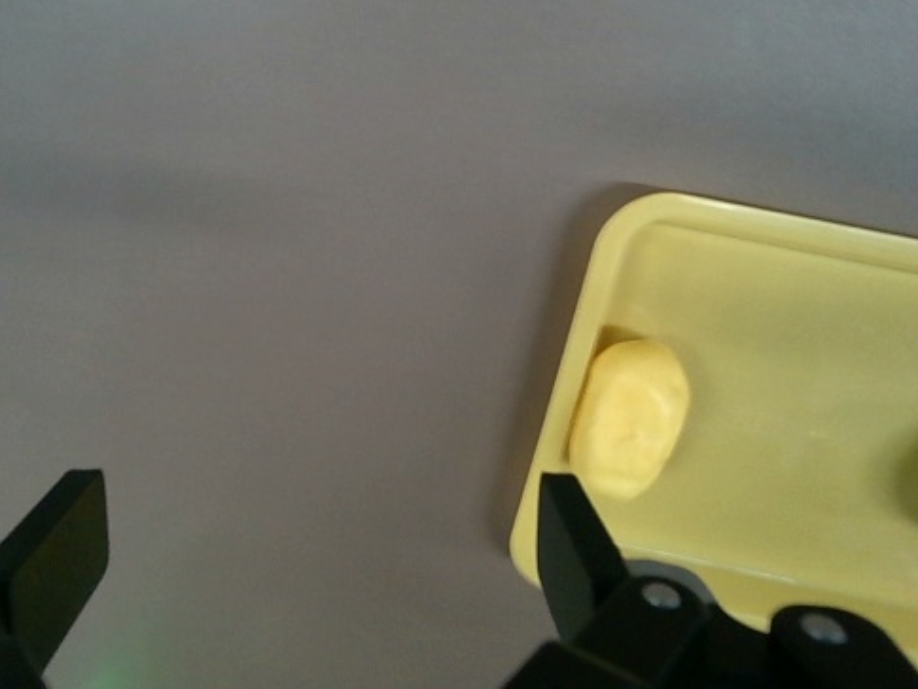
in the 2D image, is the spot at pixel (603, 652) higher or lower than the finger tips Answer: Lower
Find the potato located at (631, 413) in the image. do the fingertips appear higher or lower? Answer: Lower
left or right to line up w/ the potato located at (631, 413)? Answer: Right
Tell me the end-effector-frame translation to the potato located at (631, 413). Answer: Right: 15.3 cm / down: 5.1 cm / forward: 23.1 cm
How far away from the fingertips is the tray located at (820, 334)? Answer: 35.6 cm
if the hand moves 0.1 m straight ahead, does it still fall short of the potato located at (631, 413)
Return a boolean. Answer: True
